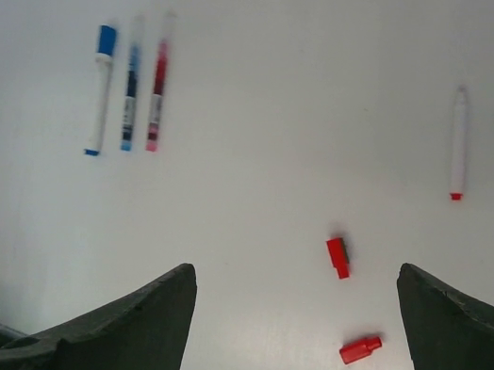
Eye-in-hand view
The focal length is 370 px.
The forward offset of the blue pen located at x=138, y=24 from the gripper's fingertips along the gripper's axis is 0.34 m.
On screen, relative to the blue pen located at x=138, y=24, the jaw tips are lower.
